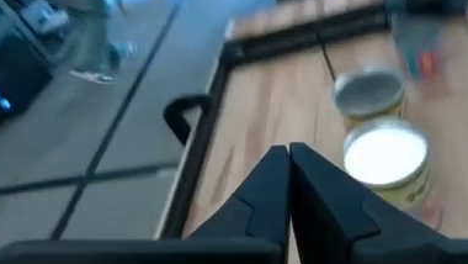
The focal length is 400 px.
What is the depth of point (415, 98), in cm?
53.0
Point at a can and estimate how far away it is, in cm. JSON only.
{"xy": [386, 147], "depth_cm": 31.9}
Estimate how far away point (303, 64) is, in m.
0.68
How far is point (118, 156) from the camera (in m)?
2.09
